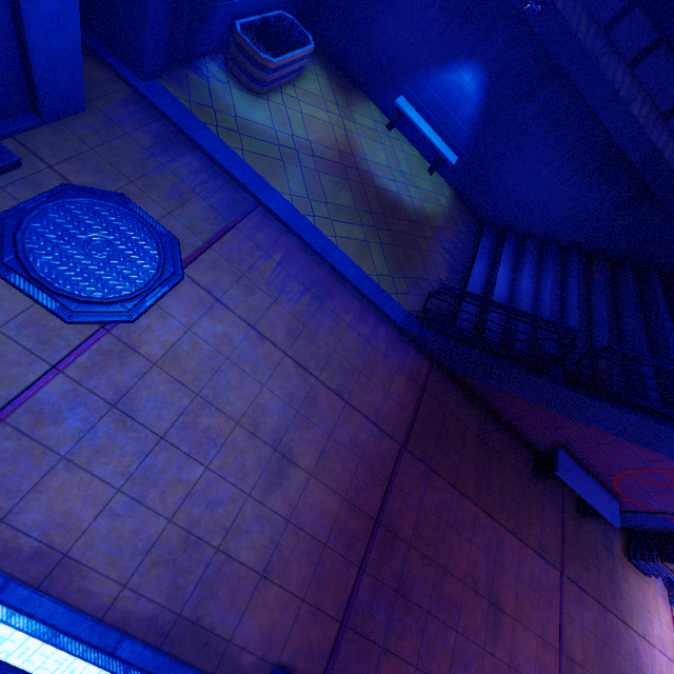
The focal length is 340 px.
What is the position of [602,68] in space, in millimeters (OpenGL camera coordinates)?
(6211, 6260, -7871)

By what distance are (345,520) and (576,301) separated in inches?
326

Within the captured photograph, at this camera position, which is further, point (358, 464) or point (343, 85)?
point (343, 85)

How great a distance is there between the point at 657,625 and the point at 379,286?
11.3 meters

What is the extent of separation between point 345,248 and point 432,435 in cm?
435

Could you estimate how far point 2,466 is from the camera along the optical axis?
11.5 ft

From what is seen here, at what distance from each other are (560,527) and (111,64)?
521 inches

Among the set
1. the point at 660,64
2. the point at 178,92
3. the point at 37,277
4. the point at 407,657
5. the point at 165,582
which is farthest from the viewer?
the point at 660,64

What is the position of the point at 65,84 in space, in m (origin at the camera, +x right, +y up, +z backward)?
(-3.86, 3.59, -4.80)

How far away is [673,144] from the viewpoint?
8.27 metres

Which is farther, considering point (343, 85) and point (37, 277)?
point (343, 85)

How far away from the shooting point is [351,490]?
5492mm

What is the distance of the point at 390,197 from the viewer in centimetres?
898

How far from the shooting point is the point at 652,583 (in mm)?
9242

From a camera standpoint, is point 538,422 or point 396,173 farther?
point 396,173

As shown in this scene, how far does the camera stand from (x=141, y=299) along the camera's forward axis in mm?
4738

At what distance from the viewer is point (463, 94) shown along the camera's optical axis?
929 cm

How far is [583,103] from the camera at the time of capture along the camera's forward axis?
8430 millimetres

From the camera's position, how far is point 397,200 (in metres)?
9.12

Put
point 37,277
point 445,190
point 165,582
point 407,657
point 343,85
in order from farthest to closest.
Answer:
point 445,190 → point 343,85 → point 407,657 → point 37,277 → point 165,582

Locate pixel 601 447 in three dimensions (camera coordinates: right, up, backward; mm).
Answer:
(5873, -2440, -7473)

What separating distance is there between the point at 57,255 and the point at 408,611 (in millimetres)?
7198

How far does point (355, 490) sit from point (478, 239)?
8799 mm
